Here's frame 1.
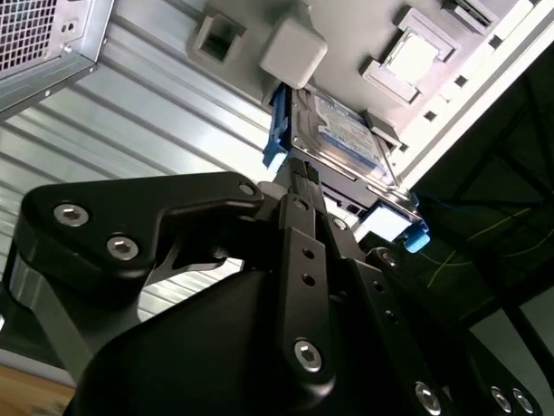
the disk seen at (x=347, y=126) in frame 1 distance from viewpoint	0.286 meters.
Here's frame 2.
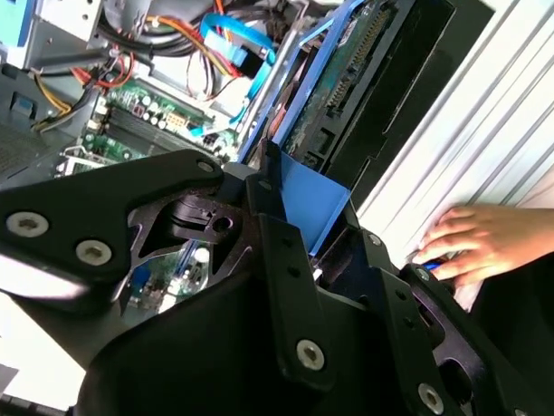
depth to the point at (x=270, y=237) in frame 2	0.090 meters.
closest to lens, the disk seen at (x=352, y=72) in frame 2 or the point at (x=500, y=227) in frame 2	The disk seen at (x=352, y=72) in frame 2.
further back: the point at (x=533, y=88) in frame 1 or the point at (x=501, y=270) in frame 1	The point at (x=501, y=270) in frame 1.
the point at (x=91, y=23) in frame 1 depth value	0.301 meters.
